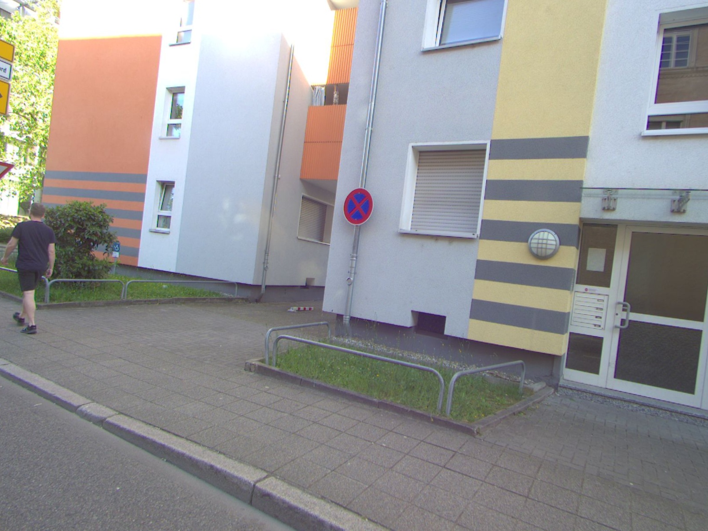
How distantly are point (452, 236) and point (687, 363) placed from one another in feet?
10.8

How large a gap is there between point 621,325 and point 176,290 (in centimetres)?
956

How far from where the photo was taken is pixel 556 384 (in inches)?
227

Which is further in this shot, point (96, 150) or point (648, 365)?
point (96, 150)

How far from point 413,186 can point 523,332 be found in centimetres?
279

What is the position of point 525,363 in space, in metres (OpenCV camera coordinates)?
(2.25, 1.24, 5.67)

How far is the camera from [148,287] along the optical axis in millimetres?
10575

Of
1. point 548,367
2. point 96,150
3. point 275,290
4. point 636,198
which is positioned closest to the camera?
point 636,198

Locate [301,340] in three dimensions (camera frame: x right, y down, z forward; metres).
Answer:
(-0.82, 1.14, 6.81)

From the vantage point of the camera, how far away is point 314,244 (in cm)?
1454

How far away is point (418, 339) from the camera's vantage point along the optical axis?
6.84 metres

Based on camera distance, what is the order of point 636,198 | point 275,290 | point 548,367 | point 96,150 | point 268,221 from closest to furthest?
point 636,198 < point 548,367 < point 268,221 < point 275,290 < point 96,150

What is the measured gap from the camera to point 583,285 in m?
5.97

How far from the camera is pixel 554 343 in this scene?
18.7 ft

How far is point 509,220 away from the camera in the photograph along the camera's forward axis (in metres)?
6.10

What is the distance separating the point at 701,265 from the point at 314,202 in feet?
35.3

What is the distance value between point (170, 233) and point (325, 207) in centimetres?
513

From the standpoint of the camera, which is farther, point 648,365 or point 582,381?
point 582,381

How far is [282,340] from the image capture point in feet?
24.4

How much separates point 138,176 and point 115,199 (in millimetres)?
1325

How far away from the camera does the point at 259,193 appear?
11924 mm

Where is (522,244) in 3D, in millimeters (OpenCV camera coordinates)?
(2314, -285, 5974)
